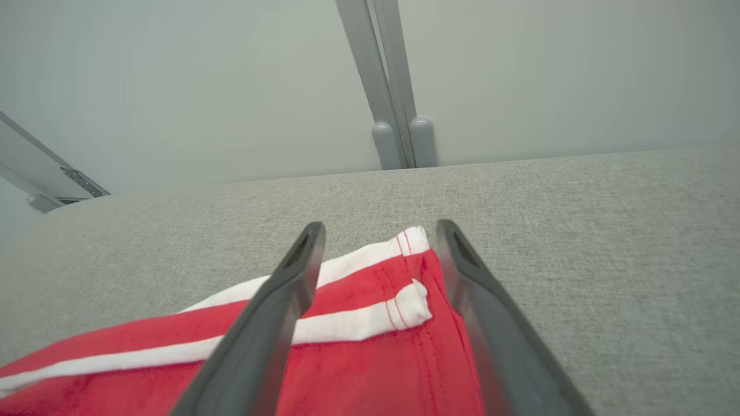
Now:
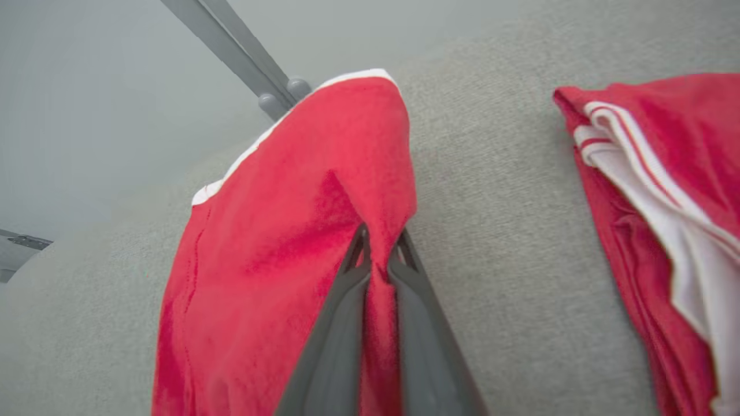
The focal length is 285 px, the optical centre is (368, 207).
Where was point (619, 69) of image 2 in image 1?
out of view
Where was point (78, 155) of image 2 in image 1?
[164, 124]
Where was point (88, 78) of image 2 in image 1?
[212, 56]
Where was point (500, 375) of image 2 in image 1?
out of view
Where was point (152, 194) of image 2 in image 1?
[242, 213]
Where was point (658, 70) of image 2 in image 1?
out of view
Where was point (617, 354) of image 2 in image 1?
out of view
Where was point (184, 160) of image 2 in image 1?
[262, 167]
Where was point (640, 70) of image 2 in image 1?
out of view
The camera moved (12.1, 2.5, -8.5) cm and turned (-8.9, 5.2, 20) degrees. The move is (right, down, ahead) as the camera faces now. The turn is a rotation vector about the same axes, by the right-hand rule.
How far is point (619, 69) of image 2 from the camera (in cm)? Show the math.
In image 1: out of view, so can't triangulate
Depth by eye ≈ 19.2 cm
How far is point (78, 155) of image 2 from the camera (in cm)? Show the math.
In image 1: (164, 124)
Lens distortion: too large to triangulate
Depth by eye ≈ 63.8 cm
